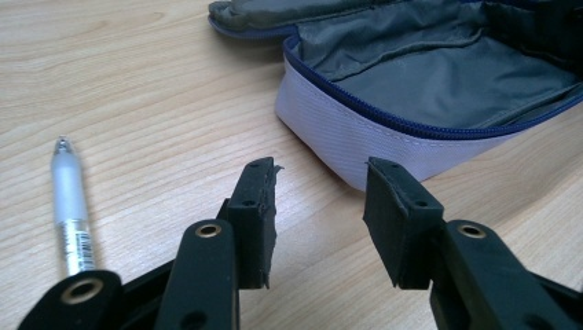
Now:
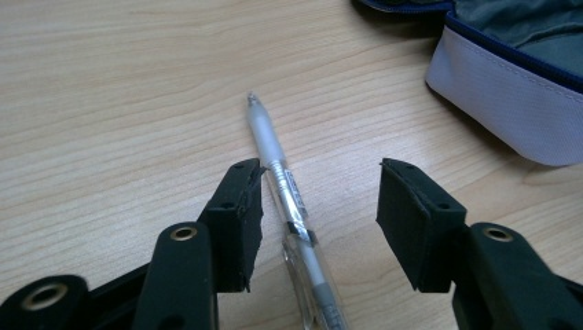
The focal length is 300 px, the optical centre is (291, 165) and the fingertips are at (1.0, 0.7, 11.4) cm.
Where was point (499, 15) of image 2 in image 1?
[347, 38]
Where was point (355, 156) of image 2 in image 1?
[181, 200]
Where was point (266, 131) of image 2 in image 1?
[66, 184]
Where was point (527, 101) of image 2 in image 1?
[342, 132]
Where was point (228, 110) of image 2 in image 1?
[37, 160]
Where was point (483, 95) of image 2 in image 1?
[310, 125]
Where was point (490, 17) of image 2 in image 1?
[337, 39]
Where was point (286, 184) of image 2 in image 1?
[73, 249]
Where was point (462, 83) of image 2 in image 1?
[295, 112]
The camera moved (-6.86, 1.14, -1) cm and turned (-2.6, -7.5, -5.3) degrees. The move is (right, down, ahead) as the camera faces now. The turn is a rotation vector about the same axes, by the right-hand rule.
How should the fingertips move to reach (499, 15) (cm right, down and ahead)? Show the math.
In image 1: (347, 38)
Lens distortion: small
Without the rotation = (347, 38) rotated by (2.6, 7.5, 5.3) degrees = (404, 25)
Shift in x = 404 - 499 = -95 px
Pixels from centre = 404 - 291 = 113 px
Depth = (focal length · move right - pixels from centre · move ahead) / shift = (300 · (-6.86) - 113 · (-1)) / (-95) = (-2058 - (-113)) / (-95) = -1945 / (-95) = 20.5 cm
Right of the camera ≈ 14.4 cm
Down from the camera ≈ -10.4 cm
From the fingertips = (right, down, depth) - fingertips = (14.4, -10.4, 20.5) - (1.0, 0.7, 11.4) = (13.4, -11.1, 9.1) cm
Between the fingers? no
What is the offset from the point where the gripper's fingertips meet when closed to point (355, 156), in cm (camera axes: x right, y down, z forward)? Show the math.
In image 1: (181, 200)
Lens distortion: small
Without the rotation = (181, 200) rotated by (2.6, 7.5, 5.3) degrees = (222, 177)
Shift in x = 222 - 355 = -133 px
Pixels from centre = 222 - 291 = -69 px
Depth = (focal length · move right - pixels from centre · move ahead) / shift = (300 · (-6.86) - (-69) · (-1)) / (-133) = (-2058 - 69) / (-133) = -2127 / (-133) = 16.0 cm
Right of the camera = (x - centre x) · depth / focal length = (355 - 291) · 16.0 / 300 = 3.4 cm
Down from the camera = (y - centre y) · depth / focal length = (156 - 165) · 16.0 / 300 = -0.5 cm
From the fingertips = (right, down, depth) - fingertips = (3.4, -0.5, 16.0) - (1.0, 0.7, 11.4) = (2.4, -1.2, 4.6) cm
Between the fingers? no
